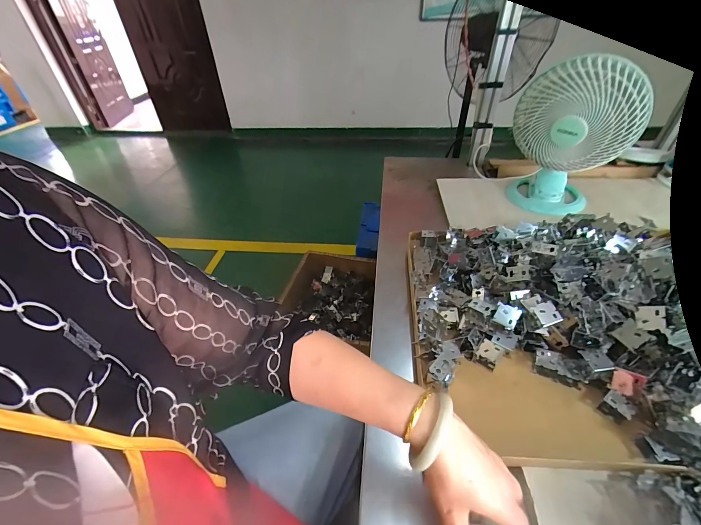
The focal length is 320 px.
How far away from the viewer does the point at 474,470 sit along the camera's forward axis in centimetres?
28.0

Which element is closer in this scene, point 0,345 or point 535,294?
point 0,345

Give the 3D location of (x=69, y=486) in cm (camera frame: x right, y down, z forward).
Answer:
(-12.0, 9.5, 13.6)

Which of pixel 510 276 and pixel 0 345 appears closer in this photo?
pixel 0 345

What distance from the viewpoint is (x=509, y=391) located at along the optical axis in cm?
43.6

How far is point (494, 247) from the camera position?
578mm

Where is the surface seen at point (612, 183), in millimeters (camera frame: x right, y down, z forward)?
(803, -242, 980)

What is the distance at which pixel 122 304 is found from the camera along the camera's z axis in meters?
0.185

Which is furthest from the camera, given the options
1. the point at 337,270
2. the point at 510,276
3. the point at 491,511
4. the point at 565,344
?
the point at 337,270

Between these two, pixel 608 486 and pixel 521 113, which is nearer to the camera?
pixel 608 486

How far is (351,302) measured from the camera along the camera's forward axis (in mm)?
1285

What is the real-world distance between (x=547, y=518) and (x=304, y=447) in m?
0.288

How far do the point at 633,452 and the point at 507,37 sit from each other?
116.1cm

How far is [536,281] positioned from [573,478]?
10.13 inches

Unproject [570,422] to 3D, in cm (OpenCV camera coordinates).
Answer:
(27.6, 20.1, 40.1)

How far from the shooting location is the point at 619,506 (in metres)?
0.342

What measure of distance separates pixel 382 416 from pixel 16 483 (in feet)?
0.790

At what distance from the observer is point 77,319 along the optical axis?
0.165 m

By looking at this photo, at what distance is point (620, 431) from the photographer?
382mm

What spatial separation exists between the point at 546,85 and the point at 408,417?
785mm

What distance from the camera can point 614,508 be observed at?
342 millimetres

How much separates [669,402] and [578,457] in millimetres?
122

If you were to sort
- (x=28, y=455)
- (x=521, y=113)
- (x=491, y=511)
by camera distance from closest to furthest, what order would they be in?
1. (x=28, y=455)
2. (x=491, y=511)
3. (x=521, y=113)
